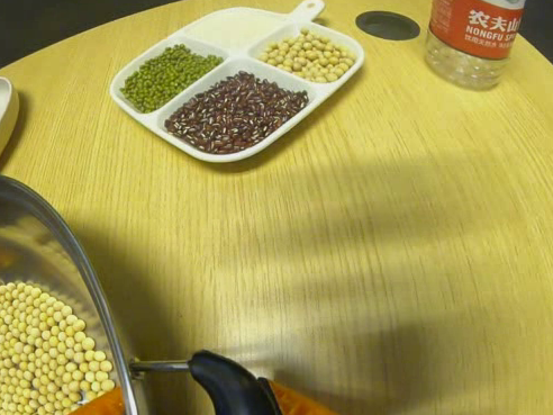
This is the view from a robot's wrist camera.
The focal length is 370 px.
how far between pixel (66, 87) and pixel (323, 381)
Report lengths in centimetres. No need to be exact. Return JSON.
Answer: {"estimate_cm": 36}
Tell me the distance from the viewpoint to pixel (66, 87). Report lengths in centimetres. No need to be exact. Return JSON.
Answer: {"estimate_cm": 30}
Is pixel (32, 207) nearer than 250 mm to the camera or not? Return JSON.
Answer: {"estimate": true}
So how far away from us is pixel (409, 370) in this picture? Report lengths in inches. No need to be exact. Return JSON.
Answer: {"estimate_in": 5}
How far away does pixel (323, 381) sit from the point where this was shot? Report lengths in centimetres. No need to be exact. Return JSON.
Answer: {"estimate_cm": 14}
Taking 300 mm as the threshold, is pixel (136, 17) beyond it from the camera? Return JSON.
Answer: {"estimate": true}
